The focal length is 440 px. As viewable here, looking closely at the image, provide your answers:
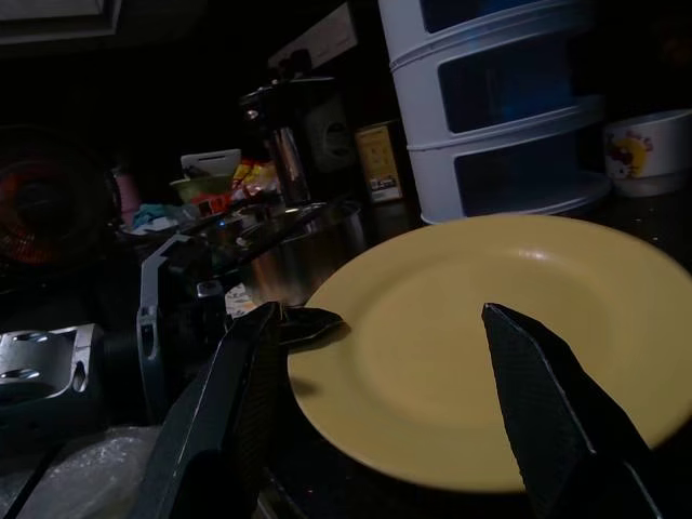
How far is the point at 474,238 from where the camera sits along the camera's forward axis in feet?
1.06

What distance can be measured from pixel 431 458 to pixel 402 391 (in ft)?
0.17

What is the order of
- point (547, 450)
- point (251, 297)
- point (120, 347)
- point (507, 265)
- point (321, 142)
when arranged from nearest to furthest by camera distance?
point (547, 450) < point (120, 347) < point (507, 265) < point (251, 297) < point (321, 142)

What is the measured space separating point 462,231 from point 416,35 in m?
0.27

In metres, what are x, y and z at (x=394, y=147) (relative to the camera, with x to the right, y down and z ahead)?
(0.087, -0.192, 0.813)

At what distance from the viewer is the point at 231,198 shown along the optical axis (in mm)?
996

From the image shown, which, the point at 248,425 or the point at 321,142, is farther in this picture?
the point at 321,142

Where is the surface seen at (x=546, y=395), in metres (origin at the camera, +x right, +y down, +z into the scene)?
(0.035, 0.026, 0.078)

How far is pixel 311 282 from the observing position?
0.43 metres

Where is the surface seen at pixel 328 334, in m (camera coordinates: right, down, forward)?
(-0.012, 0.053, 0.279)

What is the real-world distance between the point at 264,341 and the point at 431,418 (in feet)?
0.49

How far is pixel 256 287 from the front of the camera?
1.460 feet

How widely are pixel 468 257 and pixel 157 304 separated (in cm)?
20.8

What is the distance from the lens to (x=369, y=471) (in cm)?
20.7

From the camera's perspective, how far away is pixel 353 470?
211 millimetres

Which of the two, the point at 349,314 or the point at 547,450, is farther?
the point at 349,314

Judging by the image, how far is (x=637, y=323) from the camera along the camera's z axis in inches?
8.38

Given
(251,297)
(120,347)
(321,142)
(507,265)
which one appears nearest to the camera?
(120,347)

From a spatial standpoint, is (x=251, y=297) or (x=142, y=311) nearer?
(x=142, y=311)

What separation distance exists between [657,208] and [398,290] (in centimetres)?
32.6

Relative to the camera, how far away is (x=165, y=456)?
2.60 inches

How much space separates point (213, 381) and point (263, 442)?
17 mm

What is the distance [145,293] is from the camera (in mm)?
245
